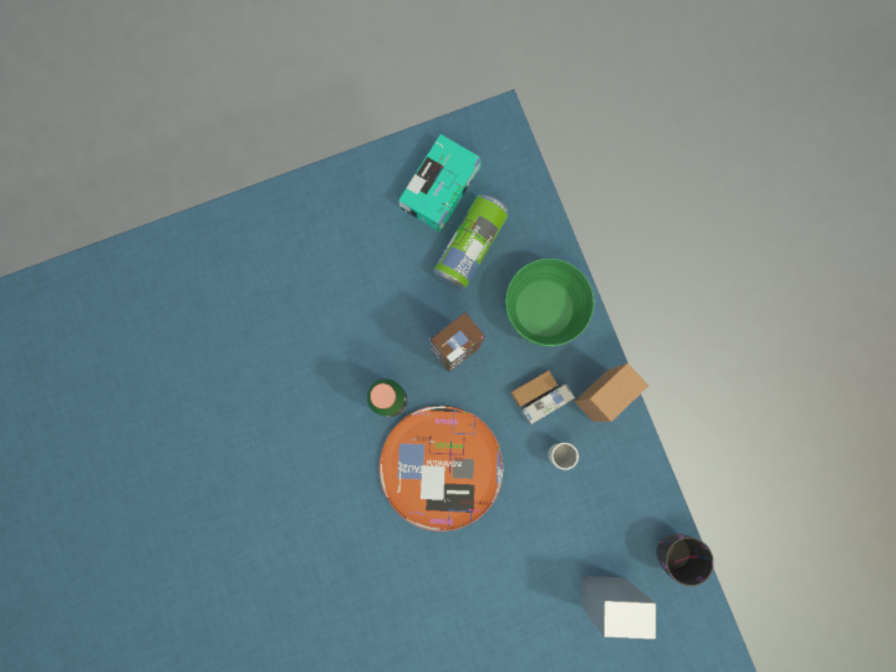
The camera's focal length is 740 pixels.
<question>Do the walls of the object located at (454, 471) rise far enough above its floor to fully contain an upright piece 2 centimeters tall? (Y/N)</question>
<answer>N.</answer>
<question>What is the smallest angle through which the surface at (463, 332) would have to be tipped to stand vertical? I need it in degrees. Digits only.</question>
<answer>90</answer>
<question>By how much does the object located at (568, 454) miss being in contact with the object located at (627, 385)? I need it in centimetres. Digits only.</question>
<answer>5</answer>
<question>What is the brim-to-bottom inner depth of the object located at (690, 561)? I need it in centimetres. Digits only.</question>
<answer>7</answer>
